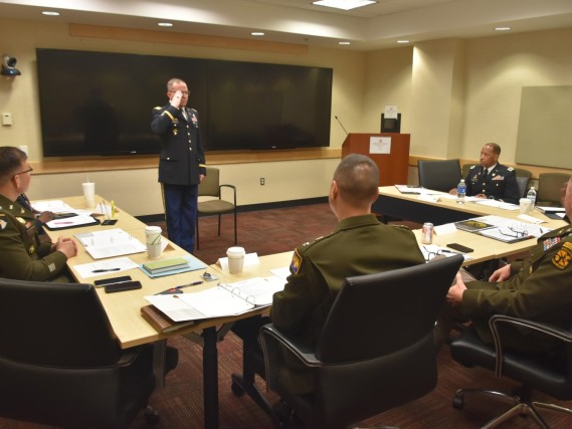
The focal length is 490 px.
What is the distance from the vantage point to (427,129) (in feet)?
21.6

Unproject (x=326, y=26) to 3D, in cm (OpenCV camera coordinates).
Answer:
(50, -234, 615)

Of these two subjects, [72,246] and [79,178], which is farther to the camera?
[79,178]

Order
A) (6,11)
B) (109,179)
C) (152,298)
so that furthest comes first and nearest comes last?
(109,179), (6,11), (152,298)

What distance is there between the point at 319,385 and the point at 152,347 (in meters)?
0.64

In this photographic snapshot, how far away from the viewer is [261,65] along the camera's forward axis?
21.5ft

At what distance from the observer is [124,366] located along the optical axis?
1.56 meters

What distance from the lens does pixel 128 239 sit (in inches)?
106

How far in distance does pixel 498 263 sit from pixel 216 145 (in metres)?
4.14

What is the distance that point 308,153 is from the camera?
7.38 metres

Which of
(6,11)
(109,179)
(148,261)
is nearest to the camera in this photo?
(148,261)

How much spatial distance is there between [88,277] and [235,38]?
193 inches

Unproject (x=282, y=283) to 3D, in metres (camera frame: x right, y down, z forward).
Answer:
(-0.01, 0.30, 2.10)

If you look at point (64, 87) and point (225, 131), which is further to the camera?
point (225, 131)

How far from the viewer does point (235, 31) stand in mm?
5830

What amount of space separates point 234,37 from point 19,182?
182 inches

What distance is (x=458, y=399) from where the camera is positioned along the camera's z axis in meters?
2.37

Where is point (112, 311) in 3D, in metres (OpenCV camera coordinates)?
(-0.63, 0.35, 1.78)

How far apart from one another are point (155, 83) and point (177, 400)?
4.28 m

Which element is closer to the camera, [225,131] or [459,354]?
[459,354]

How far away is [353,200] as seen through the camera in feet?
5.40

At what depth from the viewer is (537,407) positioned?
2257mm

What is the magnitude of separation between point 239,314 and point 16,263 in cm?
95
